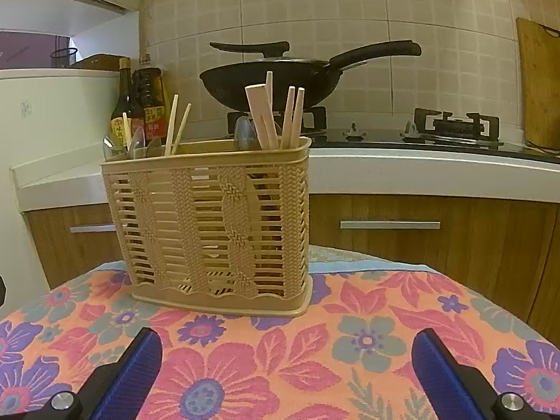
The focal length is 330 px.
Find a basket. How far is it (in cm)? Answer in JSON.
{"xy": [210, 221], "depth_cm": 25.4}
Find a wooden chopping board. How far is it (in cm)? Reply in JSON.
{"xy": [542, 72], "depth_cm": 71.7}
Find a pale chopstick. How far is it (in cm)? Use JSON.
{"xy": [171, 123], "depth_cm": 28.8}
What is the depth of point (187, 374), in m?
0.22
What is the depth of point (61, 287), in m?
0.33
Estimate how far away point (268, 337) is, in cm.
26.0
